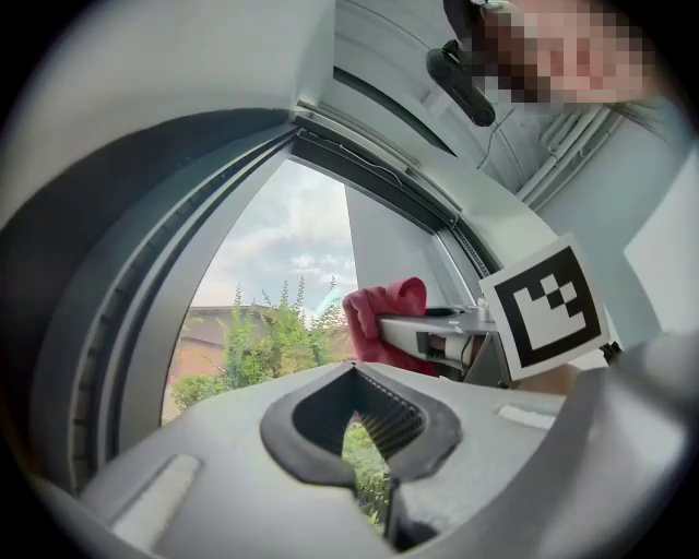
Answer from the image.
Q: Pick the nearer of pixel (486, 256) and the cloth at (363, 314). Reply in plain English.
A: In the depth comparison of pixel (486, 256) and the cloth at (363, 314), the closer one is the cloth at (363, 314).
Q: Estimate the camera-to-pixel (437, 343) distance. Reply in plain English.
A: The camera sees pixel (437, 343) at a depth of 11.1 cm.
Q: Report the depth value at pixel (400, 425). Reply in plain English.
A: Pixel (400, 425) is at a depth of 6.1 cm.
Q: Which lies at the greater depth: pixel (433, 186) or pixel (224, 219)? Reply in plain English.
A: Of pixel (433, 186) and pixel (224, 219), the more distant from the viewpoint is pixel (433, 186).
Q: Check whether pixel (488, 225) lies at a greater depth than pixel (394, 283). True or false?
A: true
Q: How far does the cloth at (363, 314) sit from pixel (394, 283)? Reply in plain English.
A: The direct distance between pixel (394, 283) and the cloth at (363, 314) works out to 5.1 cm.
